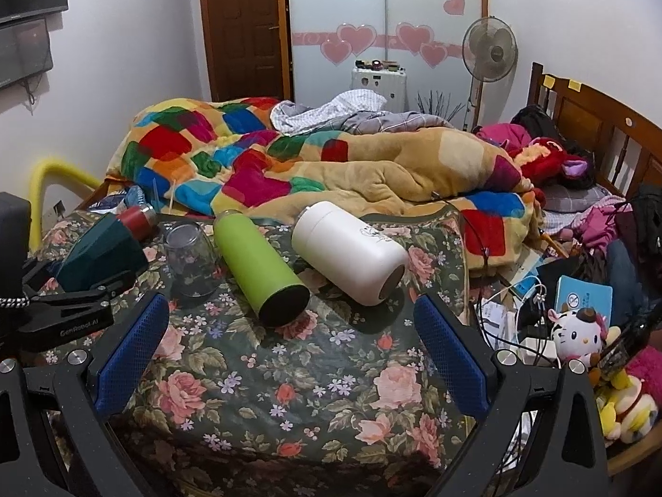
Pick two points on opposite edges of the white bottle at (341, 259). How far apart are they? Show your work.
Physical size ≈ 7.8 cm
Edges: (328, 279), (366, 223)
Size in the image = sqrt((366 - 328)^2 + (279 - 223)^2) = 68 px
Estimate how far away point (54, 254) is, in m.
0.498
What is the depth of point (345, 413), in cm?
23.6
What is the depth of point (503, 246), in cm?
52.3
